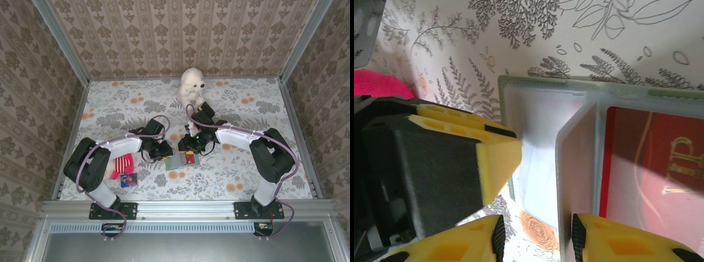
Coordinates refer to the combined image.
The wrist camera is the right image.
Question: how far ahead along the gripper direction is the glossy red plastic card at (659, 166)
Answer: The glossy red plastic card at (659, 166): 1.8 cm.

Question: Give me the in-plane correction for aiming the gripper at the glossy red plastic card at (659, 166).
Answer: Adjust 5.4 cm right and 1.6 cm up.

